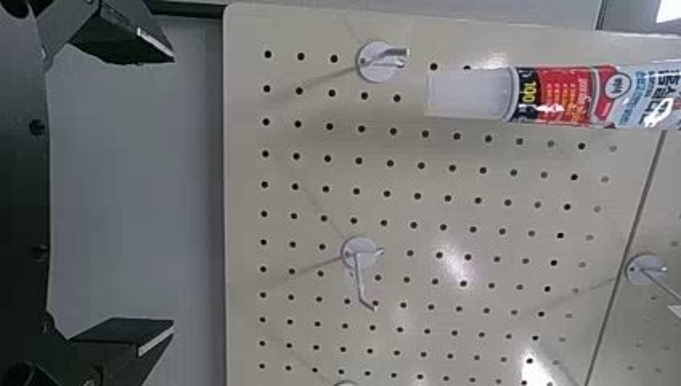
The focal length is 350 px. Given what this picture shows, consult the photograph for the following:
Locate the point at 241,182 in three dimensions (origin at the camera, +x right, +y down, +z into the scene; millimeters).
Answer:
(-95, -14, 329)

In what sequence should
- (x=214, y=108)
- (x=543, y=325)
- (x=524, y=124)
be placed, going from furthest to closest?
1. (x=543, y=325)
2. (x=214, y=108)
3. (x=524, y=124)

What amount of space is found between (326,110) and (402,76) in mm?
73

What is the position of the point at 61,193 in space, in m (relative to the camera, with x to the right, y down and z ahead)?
(-0.294, -0.004, 0.362)

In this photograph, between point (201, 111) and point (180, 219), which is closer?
point (201, 111)

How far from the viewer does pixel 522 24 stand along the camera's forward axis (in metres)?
0.29

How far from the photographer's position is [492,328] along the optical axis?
0.36 m

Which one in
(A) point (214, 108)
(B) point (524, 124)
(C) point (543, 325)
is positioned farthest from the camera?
(C) point (543, 325)

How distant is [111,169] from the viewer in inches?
13.97

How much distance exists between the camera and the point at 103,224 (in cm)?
37.0

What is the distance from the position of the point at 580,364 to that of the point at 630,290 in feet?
0.31

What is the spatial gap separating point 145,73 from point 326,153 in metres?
0.19

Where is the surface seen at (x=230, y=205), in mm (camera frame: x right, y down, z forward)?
(-108, 8, 335)

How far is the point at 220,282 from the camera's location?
386 millimetres

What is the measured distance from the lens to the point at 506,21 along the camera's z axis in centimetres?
31.3

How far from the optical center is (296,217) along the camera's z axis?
33.7 centimetres

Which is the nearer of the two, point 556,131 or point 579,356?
point 556,131

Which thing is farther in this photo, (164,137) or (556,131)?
(164,137)

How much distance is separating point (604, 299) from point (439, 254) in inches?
7.14

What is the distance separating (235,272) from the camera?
35.2 cm

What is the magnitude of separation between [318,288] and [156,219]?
7.36 inches

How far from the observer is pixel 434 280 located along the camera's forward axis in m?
0.35

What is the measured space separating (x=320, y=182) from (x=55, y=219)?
291mm
